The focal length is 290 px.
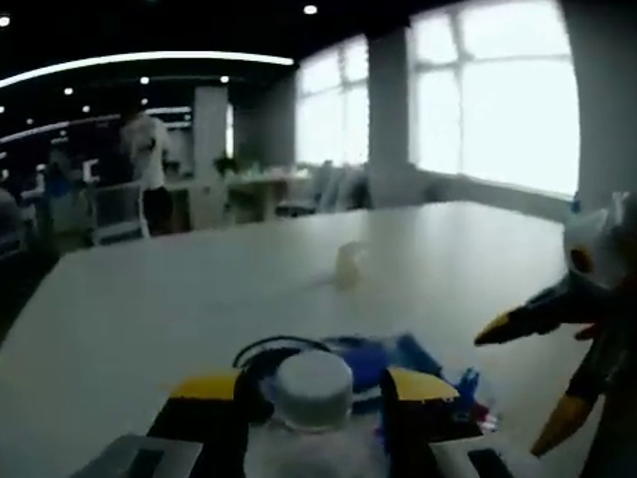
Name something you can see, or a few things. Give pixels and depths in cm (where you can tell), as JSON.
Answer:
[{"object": "cable", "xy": [261, 354]}, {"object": "blue packet", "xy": [416, 352], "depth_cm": 34.3}, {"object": "bottle", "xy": [307, 457], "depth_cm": 10.2}, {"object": "tabletop", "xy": [134, 319], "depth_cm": 42.8}]

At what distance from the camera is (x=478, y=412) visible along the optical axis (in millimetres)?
247

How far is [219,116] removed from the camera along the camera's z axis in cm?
547.6

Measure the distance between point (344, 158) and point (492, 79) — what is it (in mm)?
2243

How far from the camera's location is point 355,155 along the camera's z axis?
11.956 ft

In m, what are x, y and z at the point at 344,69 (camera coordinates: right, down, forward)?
(0.368, -2.308, 3.516)

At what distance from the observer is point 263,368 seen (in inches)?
12.62

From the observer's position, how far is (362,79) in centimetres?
329.9

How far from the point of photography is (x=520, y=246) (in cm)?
89.9

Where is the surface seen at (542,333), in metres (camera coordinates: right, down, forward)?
(0.226, 0.092, 0.220)

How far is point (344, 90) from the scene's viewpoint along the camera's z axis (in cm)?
359.1

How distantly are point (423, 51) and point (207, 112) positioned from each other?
4.46 metres

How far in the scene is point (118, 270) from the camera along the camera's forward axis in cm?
64.3

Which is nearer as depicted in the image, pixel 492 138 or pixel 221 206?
pixel 492 138

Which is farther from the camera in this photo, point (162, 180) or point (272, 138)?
point (272, 138)

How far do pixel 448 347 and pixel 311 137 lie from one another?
14.185 feet

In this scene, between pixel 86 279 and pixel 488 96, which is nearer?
pixel 86 279

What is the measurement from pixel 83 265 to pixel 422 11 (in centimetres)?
345.8
